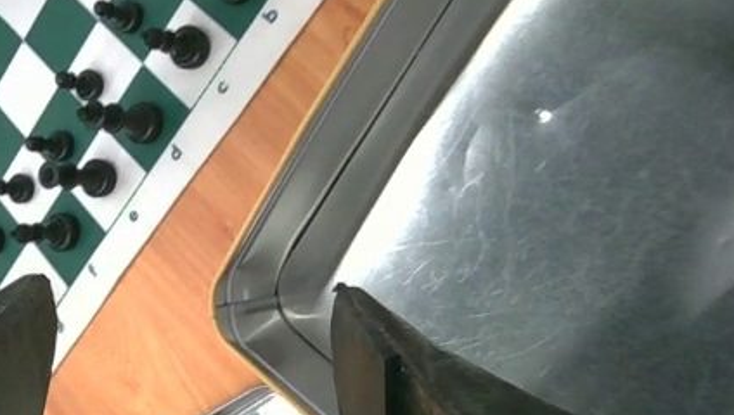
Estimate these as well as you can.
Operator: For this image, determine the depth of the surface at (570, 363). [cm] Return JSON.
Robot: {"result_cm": 26.9}
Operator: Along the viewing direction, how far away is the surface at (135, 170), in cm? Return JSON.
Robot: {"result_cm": 33.8}
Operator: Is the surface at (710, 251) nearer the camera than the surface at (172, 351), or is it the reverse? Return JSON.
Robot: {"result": "surface at (710, 251)"}
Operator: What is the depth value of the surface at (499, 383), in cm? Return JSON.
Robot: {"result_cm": 9.8}
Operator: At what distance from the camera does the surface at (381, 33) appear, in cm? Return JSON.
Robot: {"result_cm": 25.0}
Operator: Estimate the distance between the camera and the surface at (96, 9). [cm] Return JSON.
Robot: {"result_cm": 32.0}
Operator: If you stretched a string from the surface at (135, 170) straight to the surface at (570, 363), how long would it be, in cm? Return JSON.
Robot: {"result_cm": 20.1}
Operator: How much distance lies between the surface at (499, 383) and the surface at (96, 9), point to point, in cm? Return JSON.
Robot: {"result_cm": 28.4}
